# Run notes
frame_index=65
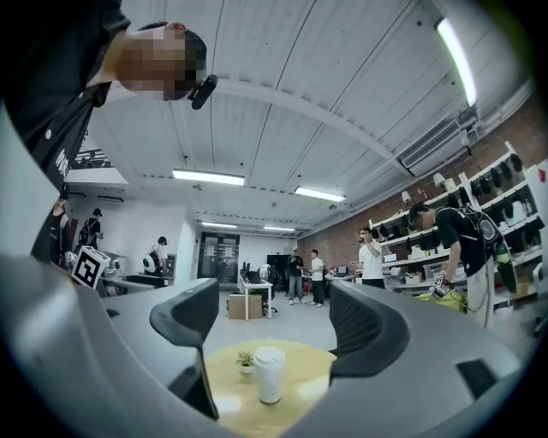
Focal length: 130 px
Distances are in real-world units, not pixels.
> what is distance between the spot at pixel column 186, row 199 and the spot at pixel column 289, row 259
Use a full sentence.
The straight-line distance between the spot at pixel column 186, row 199 and the spot at pixel column 289, row 259 is 3.76 metres.
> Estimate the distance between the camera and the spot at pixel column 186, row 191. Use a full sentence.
The z-distance from the camera to the spot at pixel column 186, row 191 is 3.07 metres.
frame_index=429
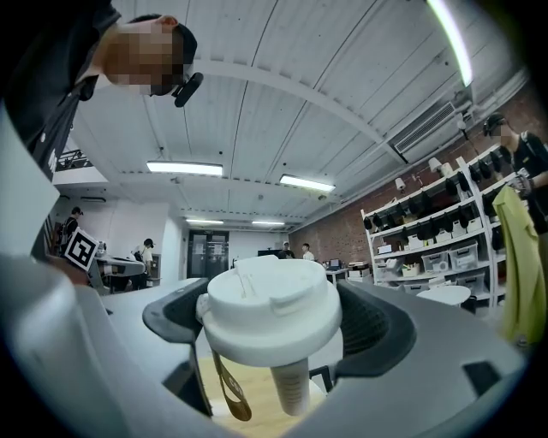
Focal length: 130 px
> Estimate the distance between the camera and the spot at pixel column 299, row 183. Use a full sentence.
Along the camera's viewing axis, the spot at pixel column 299, row 183 is 2.37 metres out.
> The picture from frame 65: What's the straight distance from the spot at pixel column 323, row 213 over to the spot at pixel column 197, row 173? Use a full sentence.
Taking depth into account, the spot at pixel column 323, row 213 and the spot at pixel column 197, row 173 are 4.10 metres apart.
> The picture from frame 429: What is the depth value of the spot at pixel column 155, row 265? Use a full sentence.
From the lens, the spot at pixel column 155, row 265 is about 2.57 metres away.
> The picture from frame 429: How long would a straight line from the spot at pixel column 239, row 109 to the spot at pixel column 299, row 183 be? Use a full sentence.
In the real scene, the spot at pixel column 239, row 109 and the spot at pixel column 299, row 183 are separated by 1.57 metres, point to point.
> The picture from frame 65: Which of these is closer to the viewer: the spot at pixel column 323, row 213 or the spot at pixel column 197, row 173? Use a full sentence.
Of the spot at pixel column 197, row 173 and the spot at pixel column 323, row 213, the one nearer the lens is the spot at pixel column 197, row 173.
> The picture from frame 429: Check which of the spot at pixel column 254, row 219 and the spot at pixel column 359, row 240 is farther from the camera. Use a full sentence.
As for the spot at pixel column 254, row 219 and the spot at pixel column 359, row 240, the farther away is the spot at pixel column 254, row 219.
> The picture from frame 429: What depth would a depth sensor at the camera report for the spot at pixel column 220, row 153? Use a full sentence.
The distance between the camera and the spot at pixel column 220, row 153 comes out to 2.04 metres.
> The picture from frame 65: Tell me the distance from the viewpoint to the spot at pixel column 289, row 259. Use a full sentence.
The depth at the spot at pixel column 289, row 259 is 4.05 metres.
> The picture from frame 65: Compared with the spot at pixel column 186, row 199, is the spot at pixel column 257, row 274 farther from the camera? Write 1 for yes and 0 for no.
0
